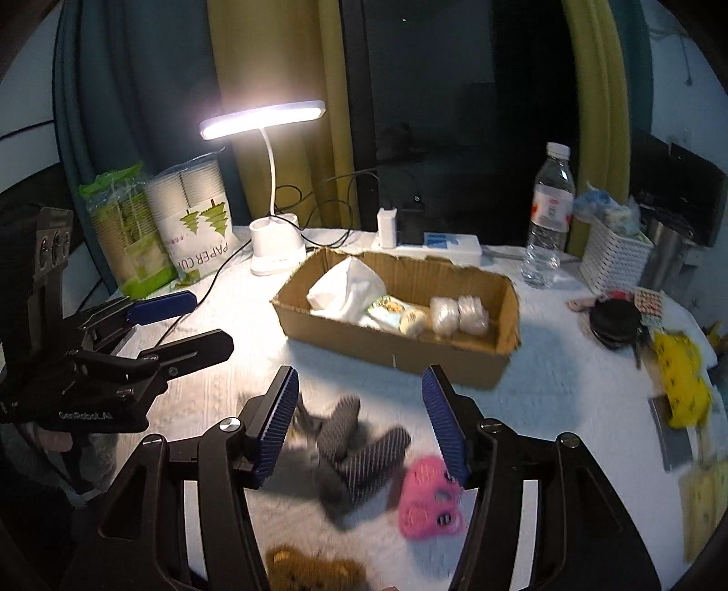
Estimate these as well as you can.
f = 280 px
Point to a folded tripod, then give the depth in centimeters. I can't see the folded tripod here.
